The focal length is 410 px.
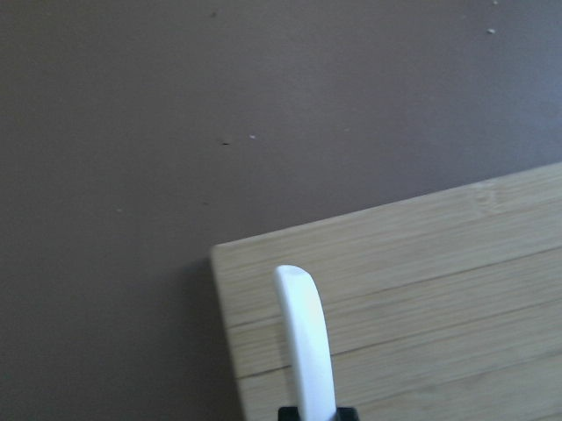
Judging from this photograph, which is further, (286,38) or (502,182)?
(286,38)

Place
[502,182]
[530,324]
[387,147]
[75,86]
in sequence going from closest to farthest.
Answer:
[530,324] → [502,182] → [387,147] → [75,86]

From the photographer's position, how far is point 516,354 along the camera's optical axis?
0.603 feet

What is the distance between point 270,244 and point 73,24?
0.689ft

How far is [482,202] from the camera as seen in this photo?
0.206 meters

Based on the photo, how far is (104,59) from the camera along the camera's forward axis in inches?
10.43

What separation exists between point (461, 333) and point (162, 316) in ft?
0.482

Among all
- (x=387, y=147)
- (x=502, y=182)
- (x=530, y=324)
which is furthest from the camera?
(x=387, y=147)

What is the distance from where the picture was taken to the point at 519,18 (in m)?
0.261

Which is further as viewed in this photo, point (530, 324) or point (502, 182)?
point (502, 182)

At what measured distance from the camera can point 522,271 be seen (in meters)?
0.195

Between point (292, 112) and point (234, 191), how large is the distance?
2.40 inches

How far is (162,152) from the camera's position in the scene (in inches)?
9.53

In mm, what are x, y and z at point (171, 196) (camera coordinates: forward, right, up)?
(233, -63, 8)

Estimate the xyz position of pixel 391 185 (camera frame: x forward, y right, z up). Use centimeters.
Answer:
(22.9, 6.2, 1.3)

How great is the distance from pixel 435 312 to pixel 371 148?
0.322 feet

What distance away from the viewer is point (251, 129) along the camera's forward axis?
244 millimetres

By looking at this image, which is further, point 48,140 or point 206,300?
point 48,140

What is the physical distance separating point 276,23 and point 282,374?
0.215 meters

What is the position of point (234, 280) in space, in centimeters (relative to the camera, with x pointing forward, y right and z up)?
(19.9, -2.3, -3.5)

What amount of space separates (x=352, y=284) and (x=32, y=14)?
0.924 ft

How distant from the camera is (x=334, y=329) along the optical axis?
19.0cm

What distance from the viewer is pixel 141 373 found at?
20.4 cm
